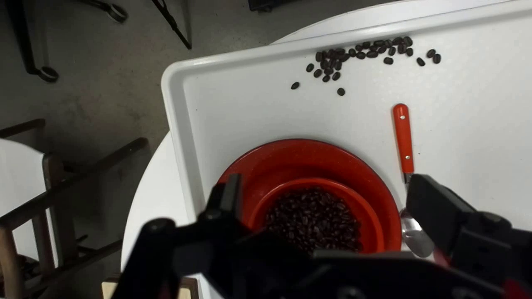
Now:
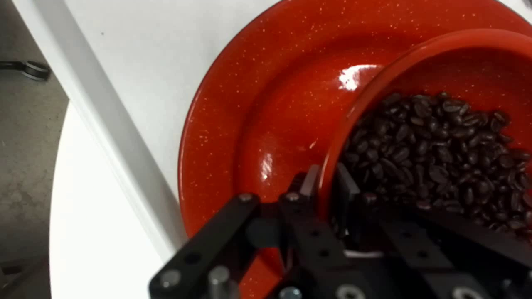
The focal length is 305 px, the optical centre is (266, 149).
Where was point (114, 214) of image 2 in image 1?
[172, 193]
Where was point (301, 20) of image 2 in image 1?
[292, 150]
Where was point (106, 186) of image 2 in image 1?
[173, 179]
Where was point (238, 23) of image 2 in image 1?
[265, 131]
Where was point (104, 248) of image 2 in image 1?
[161, 207]
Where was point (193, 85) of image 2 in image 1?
[233, 151]
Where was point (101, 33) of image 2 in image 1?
[196, 108]
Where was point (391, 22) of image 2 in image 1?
[333, 165]
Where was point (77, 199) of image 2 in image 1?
[156, 180]
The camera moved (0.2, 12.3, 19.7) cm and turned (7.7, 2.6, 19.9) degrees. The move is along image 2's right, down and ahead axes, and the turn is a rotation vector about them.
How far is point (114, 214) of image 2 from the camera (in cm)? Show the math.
Match in image 1: (172, 193)
Lens distortion: small
Corrected for the turn = (172, 193) rotated by (-7.7, -2.6, -19.9) degrees = (182, 270)
Shift in x = 182 − 114 = 68 px
Pixels from centre = 182 − 266 = -84 px
Depth = (focal length × move right − pixels from centre × move ahead) ÷ shift = (305 × 0.2 − (-84) × 19.7) ÷ 68 = (61 − (-1654.8)) ÷ 68 = 1715.8 ÷ 68 = 25.2 cm
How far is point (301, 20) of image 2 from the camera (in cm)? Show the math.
Match in image 1: (292, 150)
Lens distortion: small
Corrected for the turn = (292, 150) rotated by (-7.7, -2.6, -19.9) degrees = (284, 184)
Shift in y = 184 − 20 = 164 px
Pixels from centre = 184 − 149 = 35 px
Depth = (focal length × move down − pixels from centre × move ahead) ÷ shift = (305 × 12.3 − 35 × 19.7) ÷ 164 = (3751.5 − 689.5) ÷ 164 = 3062 ÷ 164 = 18.7 cm
